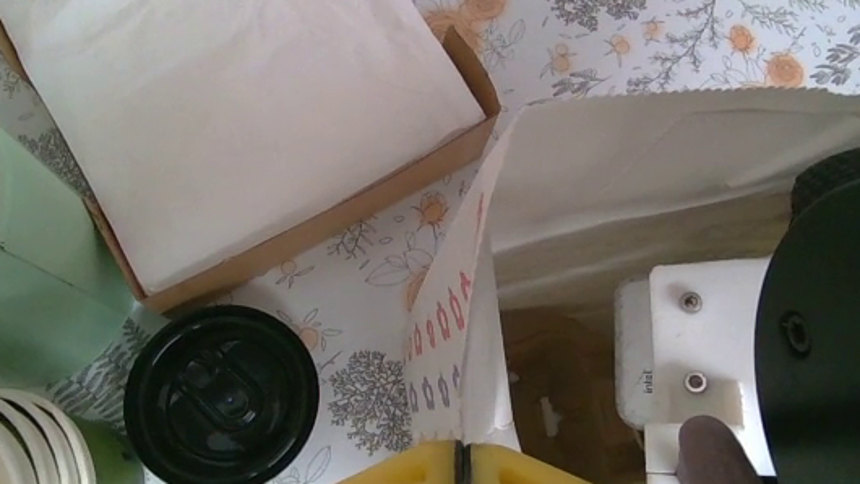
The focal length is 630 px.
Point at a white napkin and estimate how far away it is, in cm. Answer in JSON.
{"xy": [234, 64], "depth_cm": 34.3}
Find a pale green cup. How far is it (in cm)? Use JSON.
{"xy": [28, 296], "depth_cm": 24.2}
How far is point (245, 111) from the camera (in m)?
0.336
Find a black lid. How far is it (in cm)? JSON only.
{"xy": [223, 385], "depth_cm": 32.1}
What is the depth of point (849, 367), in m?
0.071
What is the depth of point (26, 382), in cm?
31.1
